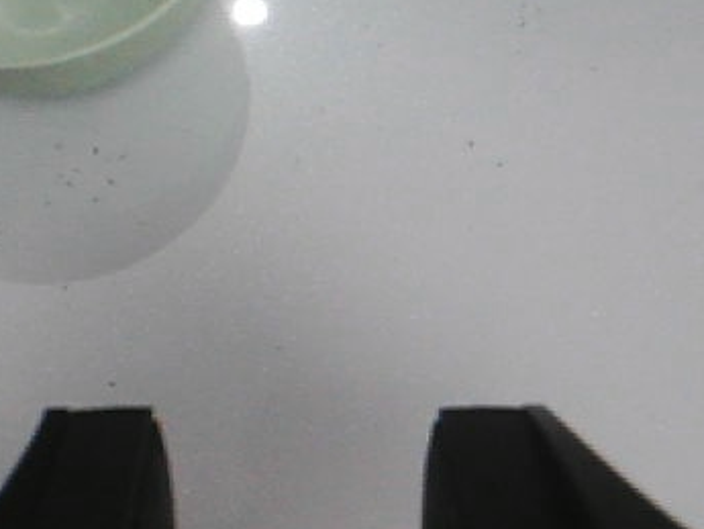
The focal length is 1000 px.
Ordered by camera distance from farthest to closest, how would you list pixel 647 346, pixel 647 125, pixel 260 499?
pixel 647 125 > pixel 647 346 > pixel 260 499

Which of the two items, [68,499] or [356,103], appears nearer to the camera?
[68,499]

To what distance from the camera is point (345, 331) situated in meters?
0.329

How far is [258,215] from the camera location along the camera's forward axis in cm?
33.9

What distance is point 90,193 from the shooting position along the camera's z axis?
0.337 meters

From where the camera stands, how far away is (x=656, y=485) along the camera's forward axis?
32.1 centimetres

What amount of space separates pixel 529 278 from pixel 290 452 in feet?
0.319

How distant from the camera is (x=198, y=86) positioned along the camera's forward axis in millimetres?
353

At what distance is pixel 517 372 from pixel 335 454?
0.064 m

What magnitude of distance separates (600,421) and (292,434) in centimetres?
9.6

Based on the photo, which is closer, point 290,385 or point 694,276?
point 290,385

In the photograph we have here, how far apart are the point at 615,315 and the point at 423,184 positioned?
7.5cm

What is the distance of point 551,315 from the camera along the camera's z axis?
0.336 m

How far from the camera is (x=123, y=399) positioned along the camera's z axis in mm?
317

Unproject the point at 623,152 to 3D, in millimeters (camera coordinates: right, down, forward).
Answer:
(94, -39, 356)

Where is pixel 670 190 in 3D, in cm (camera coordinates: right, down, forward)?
(10.8, -2.5, 35.3)

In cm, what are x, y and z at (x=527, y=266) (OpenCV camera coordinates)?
(5.8, 0.0, 34.0)

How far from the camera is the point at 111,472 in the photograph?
9.9cm

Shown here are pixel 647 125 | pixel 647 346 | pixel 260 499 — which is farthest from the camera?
pixel 647 125

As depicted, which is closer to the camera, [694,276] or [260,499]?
[260,499]

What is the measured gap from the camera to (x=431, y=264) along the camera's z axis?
33.8cm

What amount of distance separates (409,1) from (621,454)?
174 millimetres

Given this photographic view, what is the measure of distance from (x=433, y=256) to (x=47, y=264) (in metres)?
0.129
